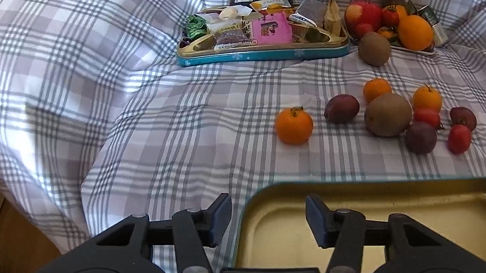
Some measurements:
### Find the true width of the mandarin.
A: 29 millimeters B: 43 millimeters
B: 43 millimeters

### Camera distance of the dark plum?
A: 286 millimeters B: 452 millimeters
A: 286 millimeters

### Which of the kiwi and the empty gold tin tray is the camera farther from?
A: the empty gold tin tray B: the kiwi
B: the kiwi

